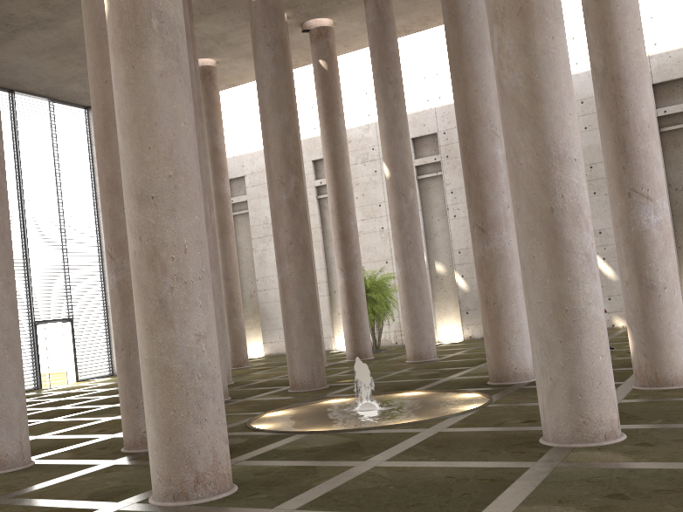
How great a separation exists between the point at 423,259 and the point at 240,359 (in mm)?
8015

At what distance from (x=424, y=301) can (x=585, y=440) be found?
1252 centimetres

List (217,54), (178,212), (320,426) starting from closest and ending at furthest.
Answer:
1. (178,212)
2. (320,426)
3. (217,54)

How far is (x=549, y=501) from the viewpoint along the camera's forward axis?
6196 mm

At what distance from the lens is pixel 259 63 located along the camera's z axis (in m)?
16.8

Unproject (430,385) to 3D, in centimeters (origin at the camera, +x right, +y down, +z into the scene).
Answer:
(169, 247, 1493)

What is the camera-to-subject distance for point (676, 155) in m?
24.1

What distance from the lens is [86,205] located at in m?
29.2

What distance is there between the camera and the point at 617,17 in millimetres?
11669

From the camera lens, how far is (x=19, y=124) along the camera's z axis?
2659 centimetres

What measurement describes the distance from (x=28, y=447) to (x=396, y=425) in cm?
508

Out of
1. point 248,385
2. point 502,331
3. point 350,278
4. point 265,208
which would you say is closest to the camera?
point 502,331

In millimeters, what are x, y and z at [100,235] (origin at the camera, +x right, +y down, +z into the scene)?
(-9301, -776, 29512)

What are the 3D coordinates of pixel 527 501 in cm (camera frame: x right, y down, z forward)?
(147, 196, 624)

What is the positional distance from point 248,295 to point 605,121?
21.4 m

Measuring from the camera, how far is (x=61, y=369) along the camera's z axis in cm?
3628

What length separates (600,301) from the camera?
831 centimetres

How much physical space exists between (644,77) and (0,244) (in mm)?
9567

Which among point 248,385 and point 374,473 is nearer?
point 374,473

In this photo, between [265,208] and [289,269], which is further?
[265,208]

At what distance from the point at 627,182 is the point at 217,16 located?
14686 mm

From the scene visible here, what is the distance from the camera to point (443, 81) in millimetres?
27396

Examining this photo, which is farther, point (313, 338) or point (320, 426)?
point (313, 338)
